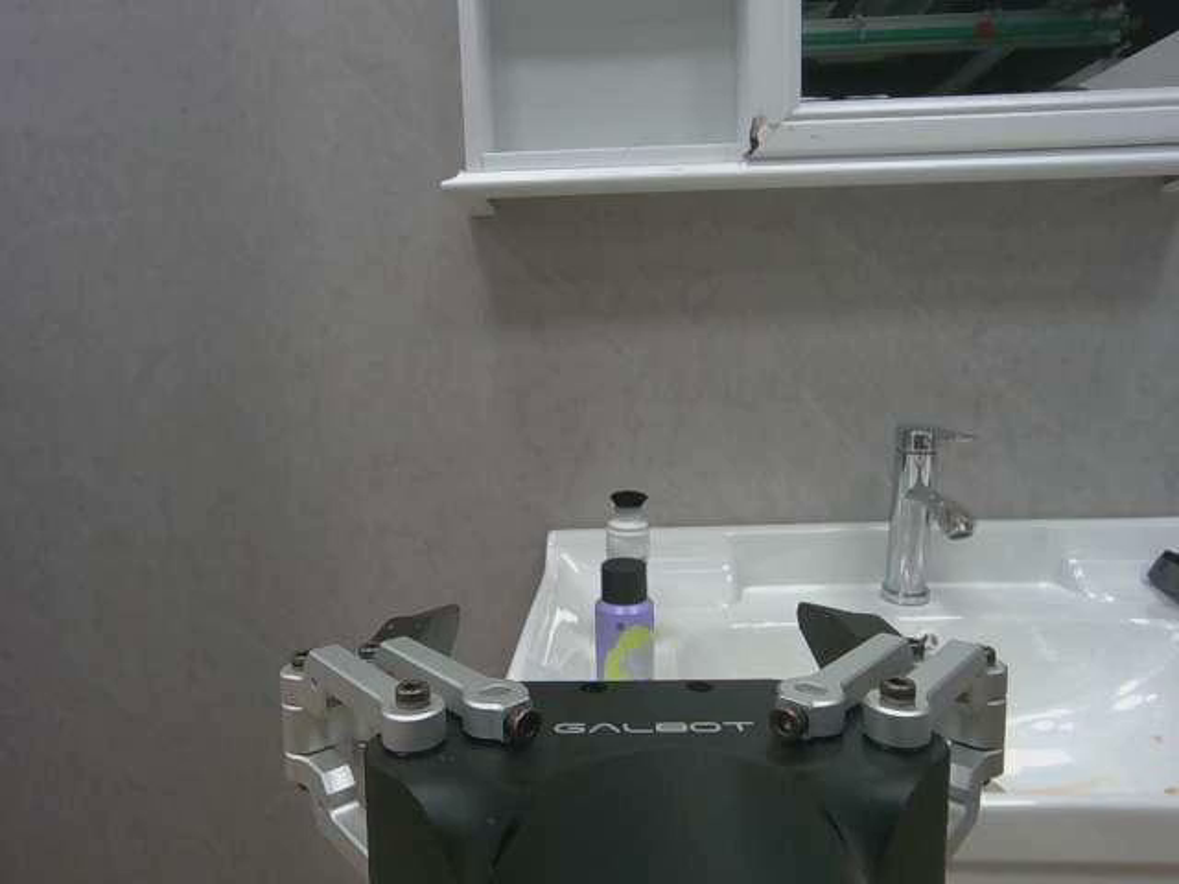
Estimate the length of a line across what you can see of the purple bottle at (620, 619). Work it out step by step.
Physical size ≈ 4.0 cm
Edge pixels: (595, 619), (653, 619)
Size in pixels = 653 − 595 = 58 px
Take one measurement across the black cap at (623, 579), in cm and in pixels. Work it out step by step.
Physical size ≈ 3.2 cm
Edge pixels: (623, 558), (623, 604)
Size in pixels = 604 − 558 = 46 px
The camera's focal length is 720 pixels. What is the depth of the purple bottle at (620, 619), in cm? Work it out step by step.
Depth = focal length × physical size ÷ size in pixels = 720 × 4.0 ÷ 58 = 49.7 cm
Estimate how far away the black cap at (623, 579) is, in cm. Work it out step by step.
Depth = focal length × physical size ÷ size in pixels = 720 × 3.2 ÷ 46 = 50.1 cm
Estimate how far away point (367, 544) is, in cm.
83.6
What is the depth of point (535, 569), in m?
0.837
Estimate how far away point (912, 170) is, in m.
0.657
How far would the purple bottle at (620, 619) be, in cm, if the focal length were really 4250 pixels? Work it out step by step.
Depth = focal length × physical size ÷ size in pixels = 4250 × 4.0 ÷ 58 = 293.1 cm
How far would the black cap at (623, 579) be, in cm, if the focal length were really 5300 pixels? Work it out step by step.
Depth = focal length × physical size ÷ size in pixels = 5300 × 3.2 ÷ 46 = 368.7 cm
